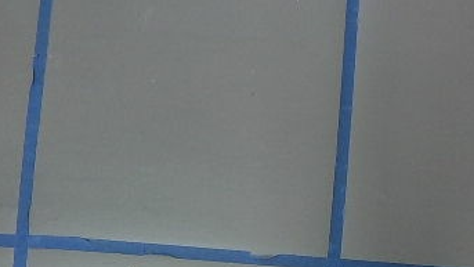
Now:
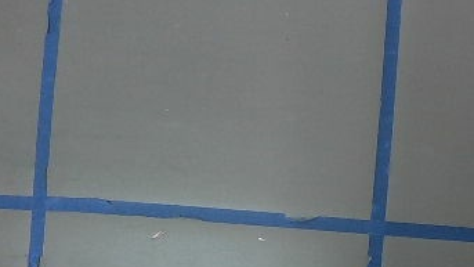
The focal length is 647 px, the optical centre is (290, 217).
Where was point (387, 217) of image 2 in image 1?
[342, 255]
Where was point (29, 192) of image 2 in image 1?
[13, 231]
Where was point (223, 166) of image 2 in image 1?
[193, 208]
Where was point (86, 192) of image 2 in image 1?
[66, 231]
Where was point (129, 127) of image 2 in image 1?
[107, 172]
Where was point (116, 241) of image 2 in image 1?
out of view
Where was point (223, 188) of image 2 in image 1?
[193, 228]
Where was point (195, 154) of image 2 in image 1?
[168, 197]
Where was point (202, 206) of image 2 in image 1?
[174, 245]
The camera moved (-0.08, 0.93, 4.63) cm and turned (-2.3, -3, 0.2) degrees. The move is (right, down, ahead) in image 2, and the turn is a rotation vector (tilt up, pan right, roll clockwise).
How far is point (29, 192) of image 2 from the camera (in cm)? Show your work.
In image 1: (13, 231)
Lens distortion: small
Corrected for the turn = (13, 231) rotated by (2.3, 3, -0.2) degrees = (52, 206)
Disparity in x = 52 − 29 = 23 px
Pixels from centre = 52 − 290 = -238 px
Depth = (focal length × move right − pixels from centre × move ahead) / disparity = (647 × (-0.08) − (-238) × 4.63) / 23 = (-51.76 − (-1101.94)) / 23 = 1050.18 / 23 = 45.7 cm
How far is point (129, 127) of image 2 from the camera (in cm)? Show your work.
In image 1: (107, 172)
Lens distortion: small
Corrected for the turn = (107, 172) rotated by (2.3, 3, -0.2) degrees = (142, 147)
Disparity in y = 147 − 127 = 20 px
Pixels from centre = 147 − 217 = -70 px
Depth = (focal length × move down − pixels from centre × move ahead) / disparity = (647 × 0.93 − (-70) × 4.63) / 20 = (601.71 − (-324.1)) / 20 = 925.81 / 20 = 46.3 cm
